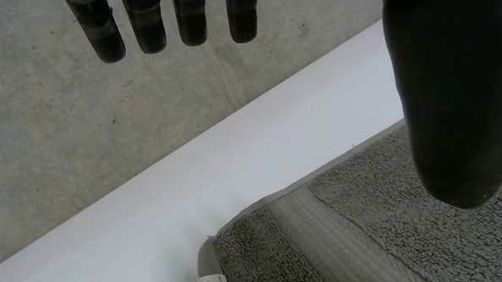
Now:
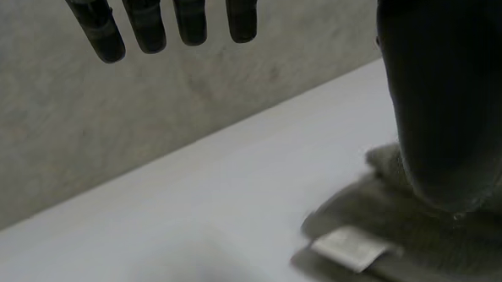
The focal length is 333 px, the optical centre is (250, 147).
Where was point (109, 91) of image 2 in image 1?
[134, 69]
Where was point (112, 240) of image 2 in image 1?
[172, 222]
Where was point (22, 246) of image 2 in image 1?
[72, 245]
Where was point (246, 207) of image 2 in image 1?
[324, 161]
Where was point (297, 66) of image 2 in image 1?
[328, 17]
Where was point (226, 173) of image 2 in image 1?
[282, 134]
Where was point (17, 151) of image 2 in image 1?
[48, 147]
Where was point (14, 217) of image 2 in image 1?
[57, 218]
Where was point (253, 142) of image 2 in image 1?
[300, 100]
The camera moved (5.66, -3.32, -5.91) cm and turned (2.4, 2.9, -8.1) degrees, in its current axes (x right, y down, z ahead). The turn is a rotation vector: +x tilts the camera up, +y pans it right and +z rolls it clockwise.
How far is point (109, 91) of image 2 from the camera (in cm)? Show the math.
Match in image 1: (134, 69)
Lens distortion: small
With the camera's turn undone = (134, 69) rotated by (-2.4, -2.9, 8.1) degrees = (127, 65)
Parallax in y = 65 - 91 = -26 px
Pixels from centre = 65 - 147 = -82 px
Depth = (focal length * move down - pixels from centre * move ahead) / parallax = (333 * (-3.32) - (-82) * (-5.91)) / (-26) = (-1105.56 - 484.62) / (-26) = -1590.18 / (-26) = 61.2 cm
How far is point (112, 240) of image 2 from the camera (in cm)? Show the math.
Match in image 1: (172, 222)
Lens distortion: small
With the camera's turn undone = (172, 222) rotated by (-2.4, -2.9, 8.1) degrees = (142, 225)
Parallax in x = 142 - 112 = 30 px
Pixels from centre = 142 - 250 = -108 px
Depth = (focal length * move right - pixels from centre * move ahead) / parallax = (333 * 5.66 - (-108) * (-5.91)) / 30 = (1884.78 - 638.28) / 30 = 1246.5 / 30 = 41.5 cm
